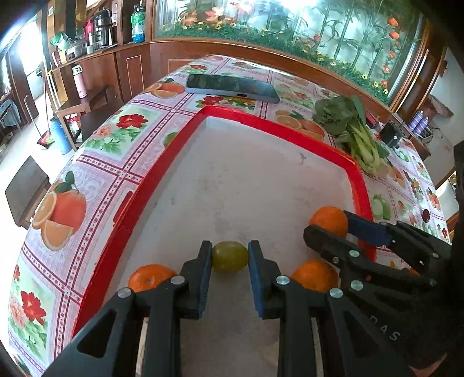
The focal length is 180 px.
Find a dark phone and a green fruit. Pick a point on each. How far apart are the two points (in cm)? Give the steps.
Dark phone: pixel (232, 87), depth: about 26.1 cm
Green fruit: pixel (230, 256), depth: about 10.9 cm
Difference in the image plane: about 22.8 cm
Depth difference = 26.1 - 10.9 = 15.2 cm
Total distance = sqrt(difference in the image plane^2 + depth difference^2) = sqrt(22.8^2 + 15.2^2) = 27.4 cm
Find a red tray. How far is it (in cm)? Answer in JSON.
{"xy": [278, 127], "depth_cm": 18.4}
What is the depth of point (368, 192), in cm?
19.7
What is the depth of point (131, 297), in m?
0.06
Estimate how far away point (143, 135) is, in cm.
18.1
